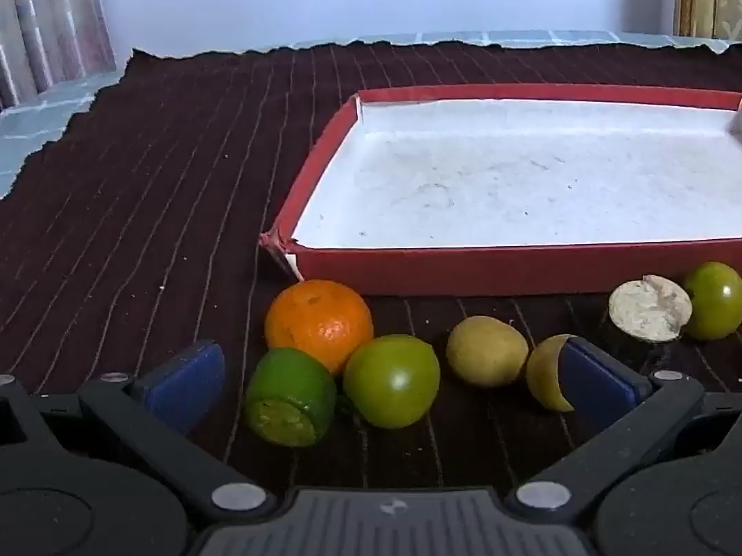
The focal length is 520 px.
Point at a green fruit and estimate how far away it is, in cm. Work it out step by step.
Pixel: (391, 379)
Endpoints: (356, 407), (433, 351)
Size in pixels = √((433 − 356)² + (407 − 351)²) = 95 px
True size ≈ 3.3 cm
Distance = focal length × true size ÷ size in pixels = 520 × 3.3 ÷ 95 = 18.1 cm
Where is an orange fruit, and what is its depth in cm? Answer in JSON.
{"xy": [322, 319], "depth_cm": 19.2}
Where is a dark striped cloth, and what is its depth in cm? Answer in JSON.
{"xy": [118, 250], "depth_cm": 29.1}
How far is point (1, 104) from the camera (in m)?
0.801
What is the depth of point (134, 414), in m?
0.077
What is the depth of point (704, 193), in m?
0.283
